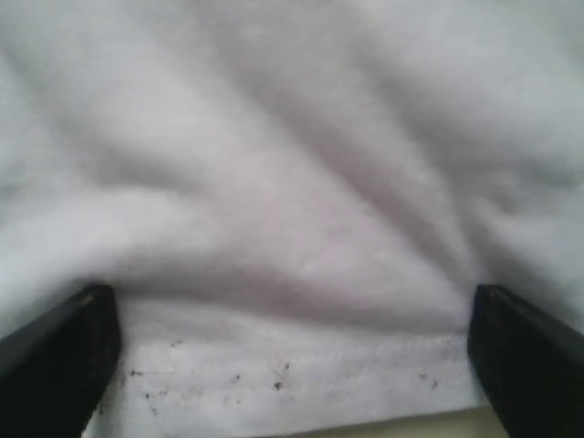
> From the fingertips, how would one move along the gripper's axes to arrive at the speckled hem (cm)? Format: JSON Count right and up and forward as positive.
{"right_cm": -0.1, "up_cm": -1.2, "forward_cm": -0.7}
